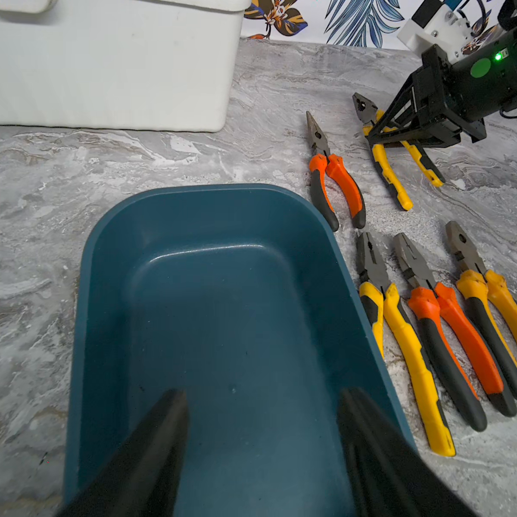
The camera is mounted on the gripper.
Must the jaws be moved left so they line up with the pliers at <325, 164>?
no
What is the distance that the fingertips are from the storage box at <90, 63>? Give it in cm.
27.4
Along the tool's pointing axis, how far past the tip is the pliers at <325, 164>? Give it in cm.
26.6
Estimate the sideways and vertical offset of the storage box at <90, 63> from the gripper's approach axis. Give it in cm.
14.2 left and 10.4 up
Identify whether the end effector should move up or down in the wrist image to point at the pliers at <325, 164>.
up
